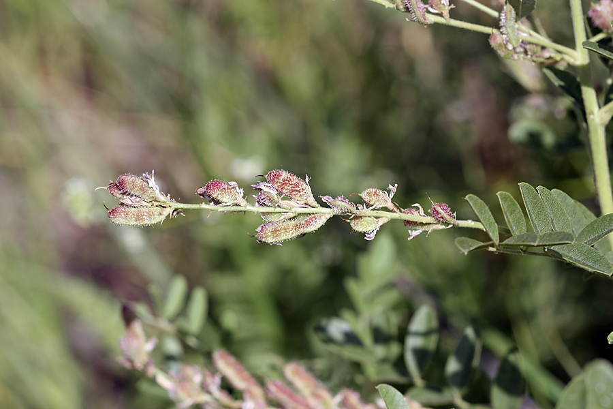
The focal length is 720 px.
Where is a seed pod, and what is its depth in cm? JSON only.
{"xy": [290, 228], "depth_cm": 18.6}
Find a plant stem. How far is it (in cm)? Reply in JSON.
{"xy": [328, 210], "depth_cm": 18.6}
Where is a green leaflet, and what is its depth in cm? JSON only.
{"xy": [484, 216], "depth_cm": 19.2}
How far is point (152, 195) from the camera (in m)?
0.20
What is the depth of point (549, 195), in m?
0.19
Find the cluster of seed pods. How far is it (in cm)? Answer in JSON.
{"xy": [275, 199], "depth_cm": 19.1}
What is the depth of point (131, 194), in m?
0.20
